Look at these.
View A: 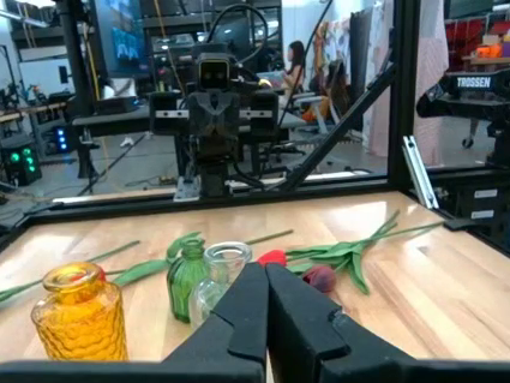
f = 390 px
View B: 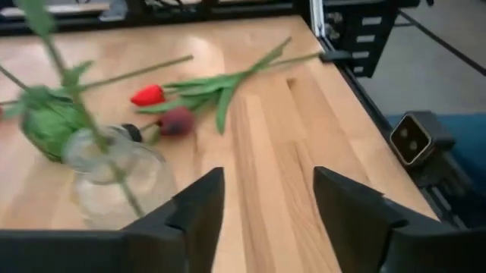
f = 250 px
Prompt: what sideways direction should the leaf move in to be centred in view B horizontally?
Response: Right

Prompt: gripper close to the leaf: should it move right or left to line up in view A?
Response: Left

